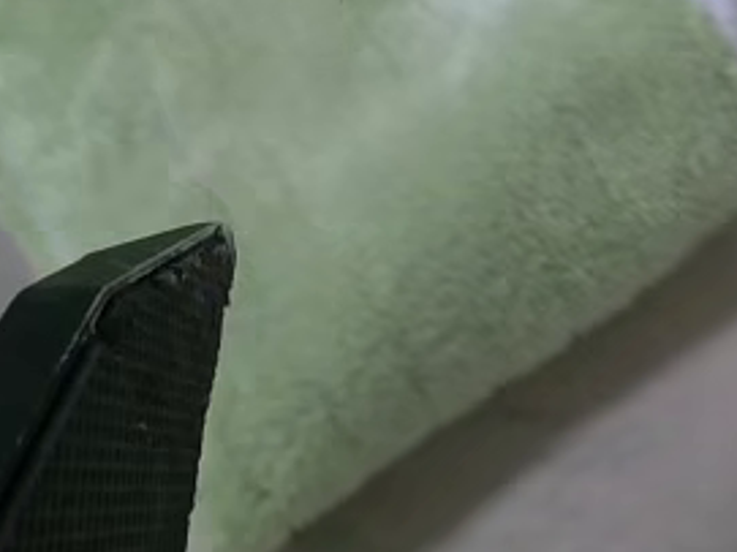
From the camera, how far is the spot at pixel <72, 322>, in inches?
3.0 inches.
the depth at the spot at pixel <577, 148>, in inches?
5.8 inches.
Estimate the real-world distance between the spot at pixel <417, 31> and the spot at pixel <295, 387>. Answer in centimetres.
6.1 centimetres.
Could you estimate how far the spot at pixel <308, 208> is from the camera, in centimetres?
15.2 centimetres.
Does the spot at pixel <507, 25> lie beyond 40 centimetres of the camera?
No.
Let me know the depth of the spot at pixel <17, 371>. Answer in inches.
2.8 inches.
